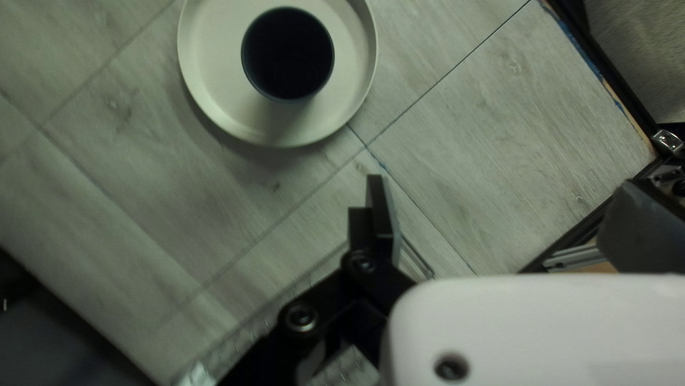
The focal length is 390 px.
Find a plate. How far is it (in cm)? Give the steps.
Location: (272, 123)
Edges: (182, 73), (373, 73)
Size in pixels = 373 - 182 = 191 px
Real size ~ 24.7 cm
Depth = focal length * real size / size in pixels = 390 * 24.7 / 191 = 50.4 cm
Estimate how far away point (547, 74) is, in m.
0.534
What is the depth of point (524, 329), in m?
0.070
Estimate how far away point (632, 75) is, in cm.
140.5
